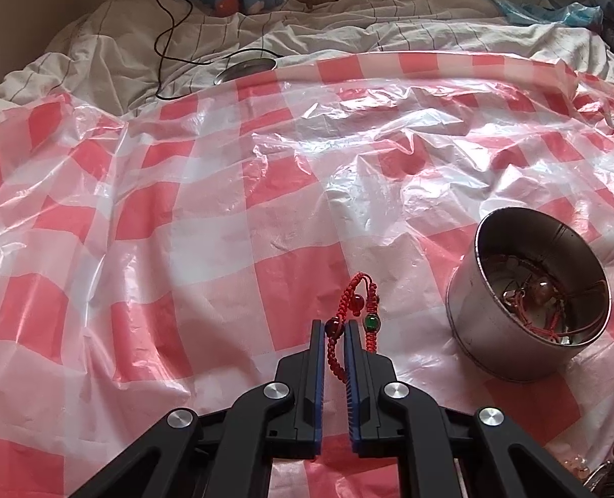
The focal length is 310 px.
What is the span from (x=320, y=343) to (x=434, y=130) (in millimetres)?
266

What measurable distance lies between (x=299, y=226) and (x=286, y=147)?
10.2 cm

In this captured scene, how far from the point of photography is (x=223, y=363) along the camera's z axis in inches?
6.20

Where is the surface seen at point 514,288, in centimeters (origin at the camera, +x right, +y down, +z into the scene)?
(13.1, 2.5, 16.5)

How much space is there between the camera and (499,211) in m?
0.161

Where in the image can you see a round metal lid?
(245, 70)

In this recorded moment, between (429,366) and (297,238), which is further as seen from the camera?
(297,238)

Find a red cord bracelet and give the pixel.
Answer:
(354, 302)

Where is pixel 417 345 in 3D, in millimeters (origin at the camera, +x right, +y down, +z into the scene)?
(61, 54, 160)

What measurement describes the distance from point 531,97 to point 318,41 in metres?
0.390

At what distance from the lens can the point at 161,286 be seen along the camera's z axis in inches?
7.38

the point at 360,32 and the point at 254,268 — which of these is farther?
the point at 360,32

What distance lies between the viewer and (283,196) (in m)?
0.220

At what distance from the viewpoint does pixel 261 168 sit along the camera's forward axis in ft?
0.818

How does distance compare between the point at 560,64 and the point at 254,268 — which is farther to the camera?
the point at 560,64

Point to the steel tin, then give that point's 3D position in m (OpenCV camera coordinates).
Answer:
(483,336), at (0.090, 0.045, 0.137)

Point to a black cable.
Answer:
(172, 27)

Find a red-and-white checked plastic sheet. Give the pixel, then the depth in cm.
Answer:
(230,205), 22.4 cm

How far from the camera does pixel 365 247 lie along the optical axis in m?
0.190

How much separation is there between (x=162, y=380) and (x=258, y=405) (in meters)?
0.118

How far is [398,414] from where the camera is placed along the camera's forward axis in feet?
0.232

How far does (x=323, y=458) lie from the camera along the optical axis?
14.1 cm
